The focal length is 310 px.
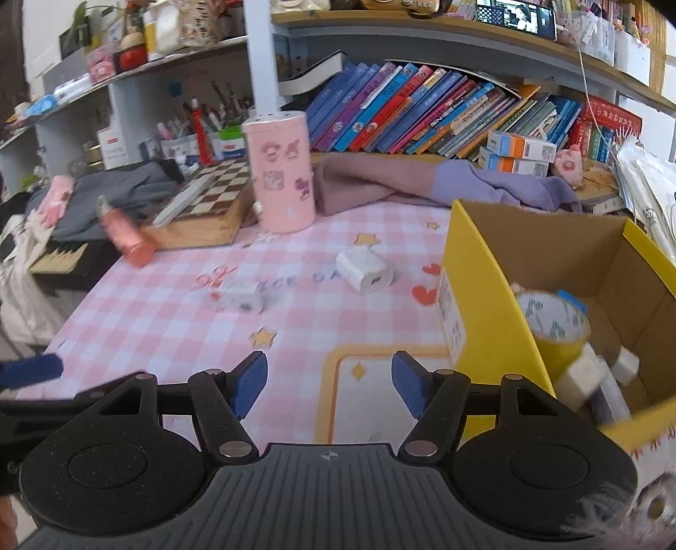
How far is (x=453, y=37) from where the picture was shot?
1.409 feet

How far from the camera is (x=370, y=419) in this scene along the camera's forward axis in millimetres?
223

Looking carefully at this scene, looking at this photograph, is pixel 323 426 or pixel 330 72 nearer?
pixel 323 426

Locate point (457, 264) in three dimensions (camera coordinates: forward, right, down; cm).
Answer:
(24.4, 10.7, -1.4)

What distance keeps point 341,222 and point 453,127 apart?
12.78 inches

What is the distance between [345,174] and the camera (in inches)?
19.34

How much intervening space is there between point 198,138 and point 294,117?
290 mm

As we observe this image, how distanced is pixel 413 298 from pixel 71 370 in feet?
1.282

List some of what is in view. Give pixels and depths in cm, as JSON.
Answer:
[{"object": "yellow cardboard box", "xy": [482, 305], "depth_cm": 18.9}, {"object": "white charger plug", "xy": [366, 270], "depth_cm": 32.3}]

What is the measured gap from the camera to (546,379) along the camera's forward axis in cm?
11.0

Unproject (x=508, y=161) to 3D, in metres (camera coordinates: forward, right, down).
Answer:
(0.496, 0.344, -0.226)

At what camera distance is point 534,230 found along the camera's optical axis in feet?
0.830

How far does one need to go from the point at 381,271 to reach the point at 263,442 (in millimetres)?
202

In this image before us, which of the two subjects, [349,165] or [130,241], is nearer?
[130,241]

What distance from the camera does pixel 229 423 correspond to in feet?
0.210

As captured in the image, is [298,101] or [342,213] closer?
[342,213]

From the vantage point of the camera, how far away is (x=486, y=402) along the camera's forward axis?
0.079m

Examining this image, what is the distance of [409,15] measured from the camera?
353 millimetres
